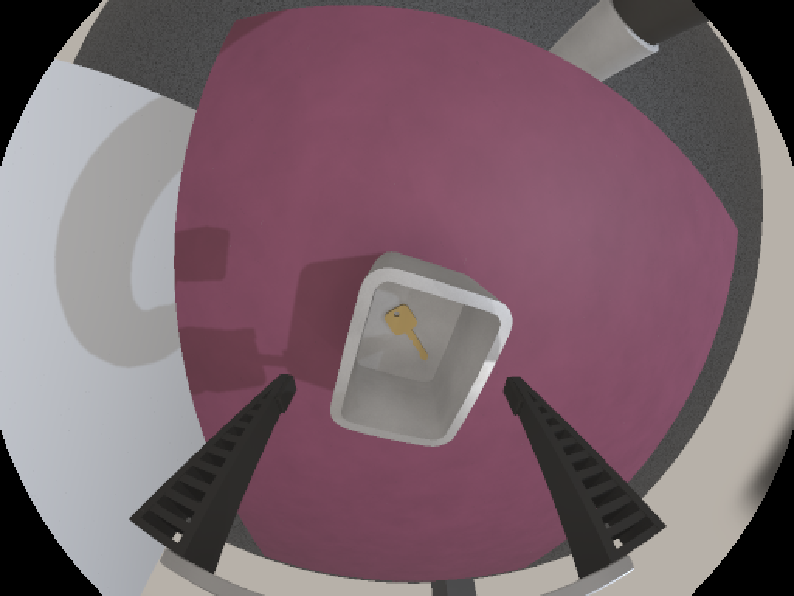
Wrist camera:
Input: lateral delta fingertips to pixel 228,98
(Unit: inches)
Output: left 5.6 inches
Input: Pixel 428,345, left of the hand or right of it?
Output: right
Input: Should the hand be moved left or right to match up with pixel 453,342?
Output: right
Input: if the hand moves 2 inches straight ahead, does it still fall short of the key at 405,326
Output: yes
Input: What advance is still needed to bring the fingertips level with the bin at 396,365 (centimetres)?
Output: roughly 7.5 centimetres
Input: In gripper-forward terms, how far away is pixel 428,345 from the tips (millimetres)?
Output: roughly 77 millimetres
